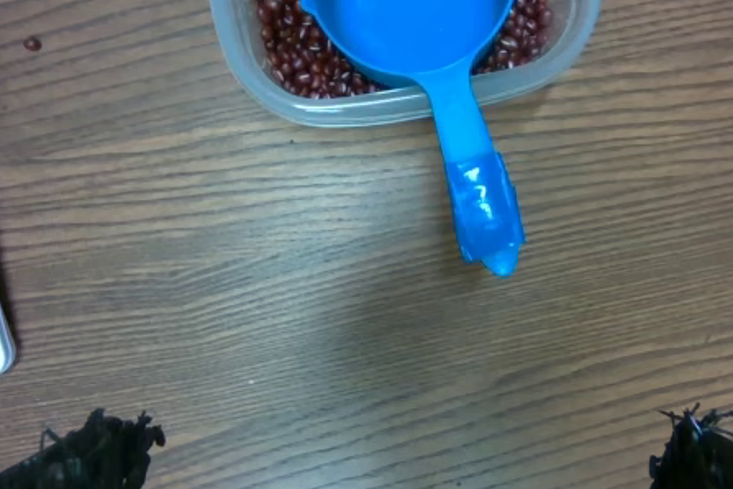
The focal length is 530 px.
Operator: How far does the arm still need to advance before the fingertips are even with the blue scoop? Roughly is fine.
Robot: about 21 centimetres
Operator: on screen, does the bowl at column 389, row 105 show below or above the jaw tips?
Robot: above
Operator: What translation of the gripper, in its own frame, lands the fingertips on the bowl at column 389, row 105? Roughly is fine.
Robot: left: 1 centimetre, then up: 4 centimetres, then forward: 15 centimetres
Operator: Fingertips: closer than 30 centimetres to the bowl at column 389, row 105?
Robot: yes
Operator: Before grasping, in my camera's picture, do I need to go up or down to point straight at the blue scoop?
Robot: up
